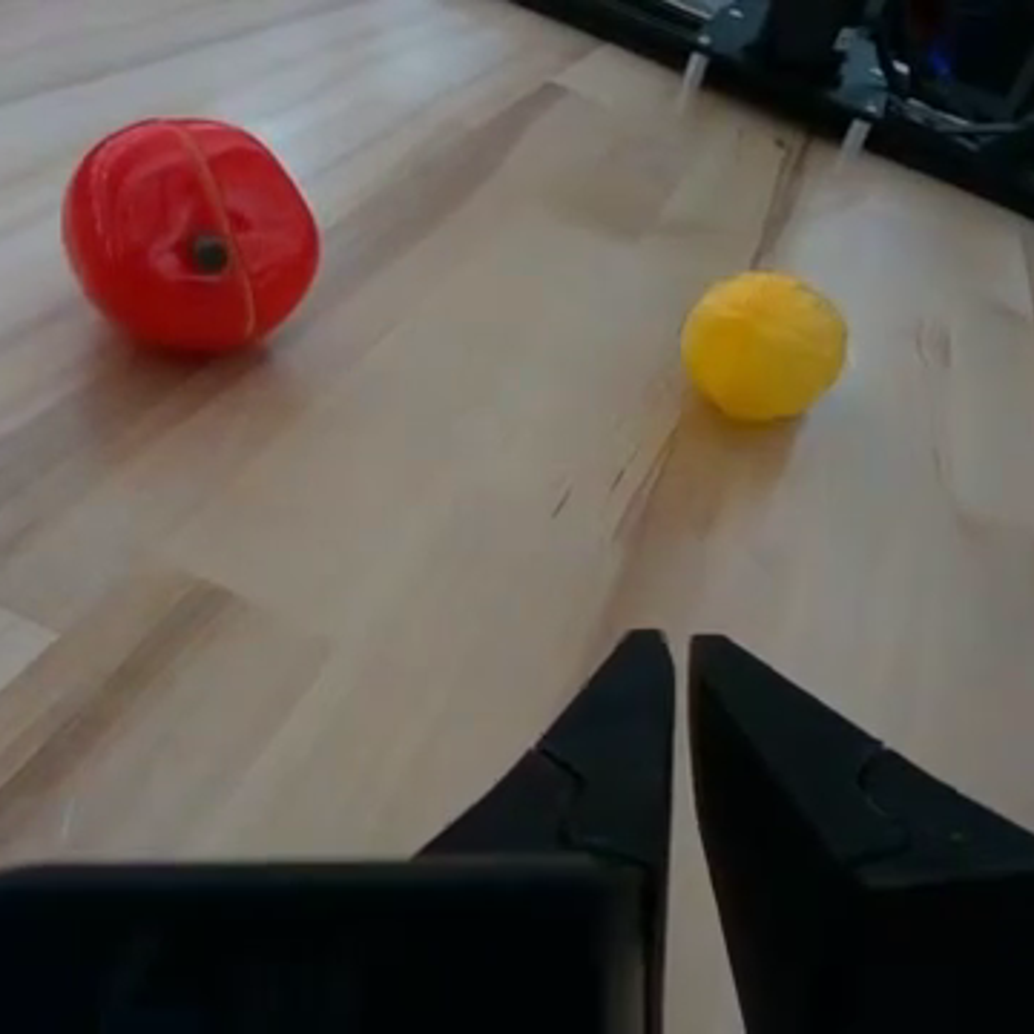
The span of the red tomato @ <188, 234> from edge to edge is 5.8 centimeters.
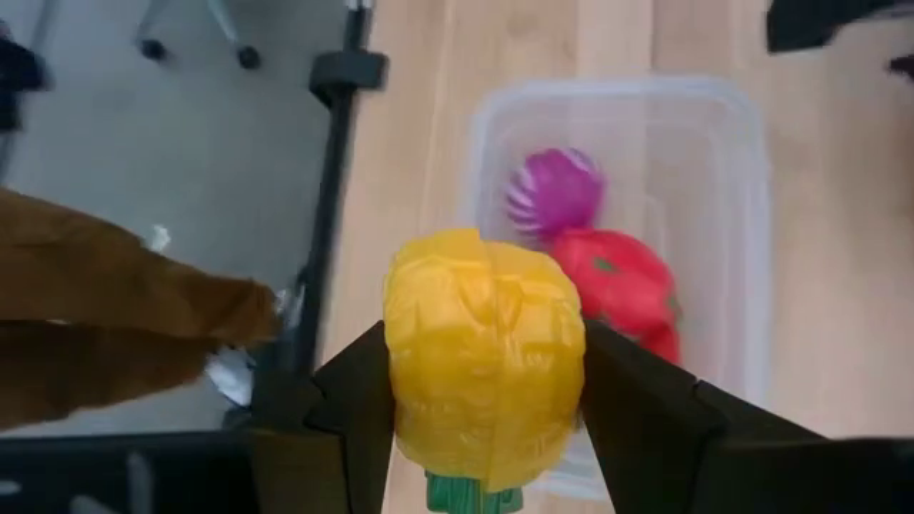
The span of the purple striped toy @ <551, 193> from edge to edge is 5.3 centimeters.
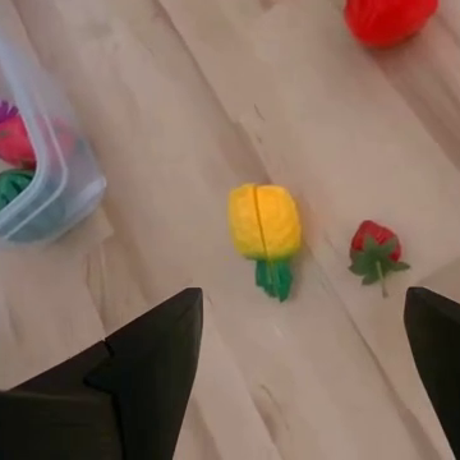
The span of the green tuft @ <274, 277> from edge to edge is 2.4 centimeters.
